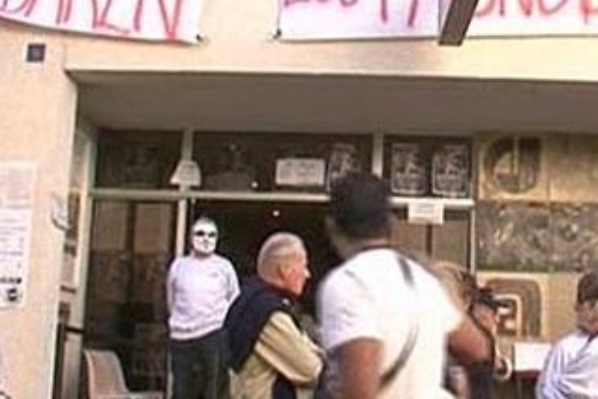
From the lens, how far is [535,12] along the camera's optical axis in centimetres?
833

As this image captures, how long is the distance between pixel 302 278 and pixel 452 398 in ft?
5.58

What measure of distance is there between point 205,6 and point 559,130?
3.13m

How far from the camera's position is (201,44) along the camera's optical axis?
28.0ft

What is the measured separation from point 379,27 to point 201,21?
128 centimetres

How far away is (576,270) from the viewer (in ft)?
31.6

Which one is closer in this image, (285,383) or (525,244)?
(285,383)

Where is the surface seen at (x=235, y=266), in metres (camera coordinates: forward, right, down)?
(9.97, -0.54, 0.57)

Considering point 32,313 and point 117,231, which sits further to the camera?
point 117,231

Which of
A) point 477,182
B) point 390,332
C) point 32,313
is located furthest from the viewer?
point 477,182

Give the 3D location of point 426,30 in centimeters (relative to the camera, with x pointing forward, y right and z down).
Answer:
(833, 90, -119)

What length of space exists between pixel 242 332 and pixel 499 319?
16.2ft

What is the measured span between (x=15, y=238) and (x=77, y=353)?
1.69 m

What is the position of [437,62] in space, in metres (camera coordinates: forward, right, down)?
(8.32, 0.98, -0.96)

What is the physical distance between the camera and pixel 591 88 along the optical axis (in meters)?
8.45

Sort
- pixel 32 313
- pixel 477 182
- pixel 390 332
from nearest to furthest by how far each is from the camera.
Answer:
pixel 390 332
pixel 32 313
pixel 477 182

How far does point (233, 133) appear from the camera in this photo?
1016 centimetres

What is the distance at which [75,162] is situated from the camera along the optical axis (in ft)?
32.0

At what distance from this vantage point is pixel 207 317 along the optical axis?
28.2 ft

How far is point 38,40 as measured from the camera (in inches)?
342

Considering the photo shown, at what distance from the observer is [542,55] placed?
8.32 m

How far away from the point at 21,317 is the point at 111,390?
123cm

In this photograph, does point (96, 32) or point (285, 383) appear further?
point (96, 32)
